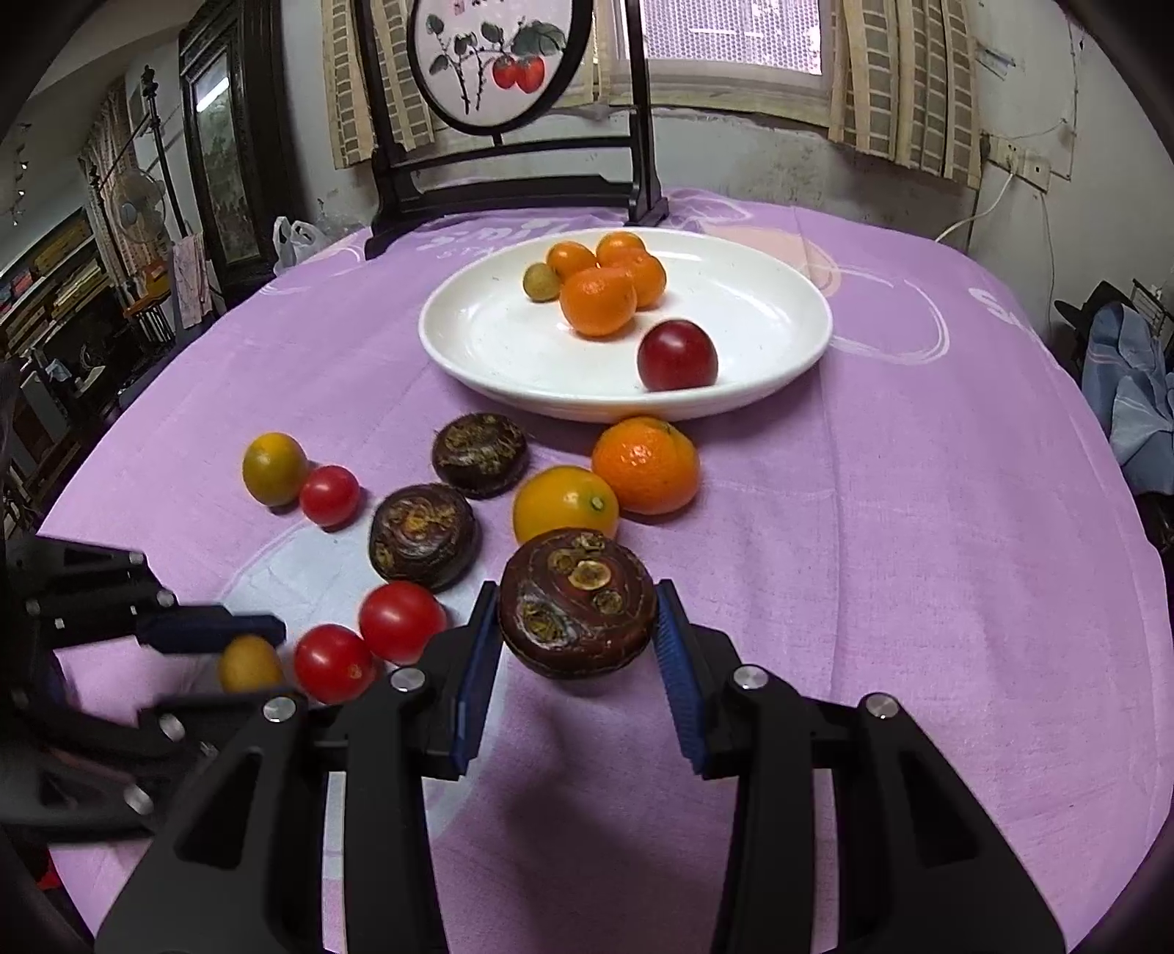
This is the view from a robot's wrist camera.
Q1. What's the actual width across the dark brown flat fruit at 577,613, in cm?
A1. around 4.0 centimeters

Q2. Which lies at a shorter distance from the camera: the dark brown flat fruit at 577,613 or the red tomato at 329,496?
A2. the dark brown flat fruit

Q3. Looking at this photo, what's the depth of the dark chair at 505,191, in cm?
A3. around 45.5 centimeters

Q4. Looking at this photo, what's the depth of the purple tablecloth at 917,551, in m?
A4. around 0.150 meters

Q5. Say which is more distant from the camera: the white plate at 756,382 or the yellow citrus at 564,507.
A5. the white plate

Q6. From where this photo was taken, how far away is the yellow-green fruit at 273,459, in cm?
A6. around 18.9 centimeters

